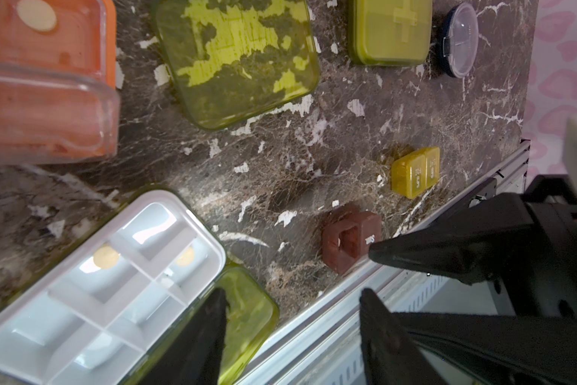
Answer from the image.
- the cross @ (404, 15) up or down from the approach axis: up
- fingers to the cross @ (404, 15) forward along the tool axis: 0.18 metres
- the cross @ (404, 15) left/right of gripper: right
